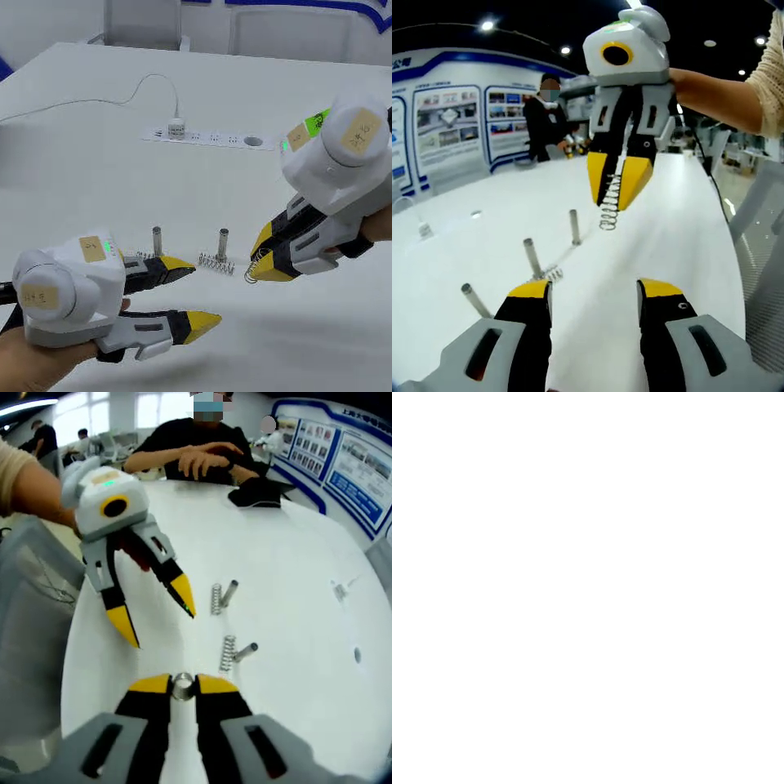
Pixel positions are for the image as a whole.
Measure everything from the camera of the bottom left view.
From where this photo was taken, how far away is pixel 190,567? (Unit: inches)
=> 12.3 in
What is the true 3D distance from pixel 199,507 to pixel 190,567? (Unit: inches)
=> 9.6 in
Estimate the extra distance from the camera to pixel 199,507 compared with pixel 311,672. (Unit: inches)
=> 9.2 in
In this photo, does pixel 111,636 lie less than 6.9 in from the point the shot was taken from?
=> No
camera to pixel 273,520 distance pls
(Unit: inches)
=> 19.0 in
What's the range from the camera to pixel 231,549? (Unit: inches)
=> 14.2 in
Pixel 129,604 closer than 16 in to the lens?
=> Yes
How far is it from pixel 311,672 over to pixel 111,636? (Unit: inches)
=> 13.1 in
